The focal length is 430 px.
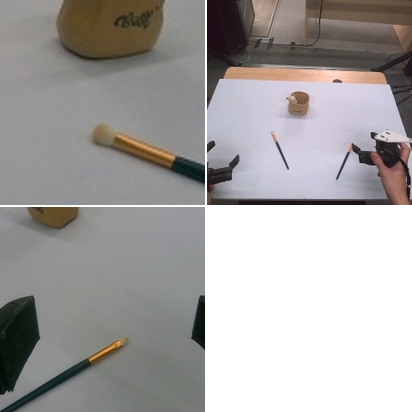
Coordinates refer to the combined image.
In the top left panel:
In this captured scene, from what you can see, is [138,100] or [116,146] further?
[138,100]

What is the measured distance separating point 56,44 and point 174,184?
0.188 m

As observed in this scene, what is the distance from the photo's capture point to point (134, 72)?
0.357 m

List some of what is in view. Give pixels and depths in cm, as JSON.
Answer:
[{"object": "tan pouch-shaped holder", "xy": [118, 1], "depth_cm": 34.6}]

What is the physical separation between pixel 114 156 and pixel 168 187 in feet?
0.115

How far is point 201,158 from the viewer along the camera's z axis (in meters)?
0.271

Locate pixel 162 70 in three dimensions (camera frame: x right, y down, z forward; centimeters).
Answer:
(4.3, -2.4, 36.7)

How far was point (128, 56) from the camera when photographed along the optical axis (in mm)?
382

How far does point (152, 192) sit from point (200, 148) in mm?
55

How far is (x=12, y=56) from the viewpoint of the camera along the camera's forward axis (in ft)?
1.173

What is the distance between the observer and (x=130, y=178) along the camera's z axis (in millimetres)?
243

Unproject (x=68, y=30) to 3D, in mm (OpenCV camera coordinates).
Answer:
(-29, -58, 365)

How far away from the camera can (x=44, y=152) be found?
0.826ft

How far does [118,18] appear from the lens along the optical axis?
13.86 inches

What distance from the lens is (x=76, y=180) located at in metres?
0.234

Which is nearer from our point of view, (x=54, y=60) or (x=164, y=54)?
(x=54, y=60)

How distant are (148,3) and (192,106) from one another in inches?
3.55

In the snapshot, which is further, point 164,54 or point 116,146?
point 164,54
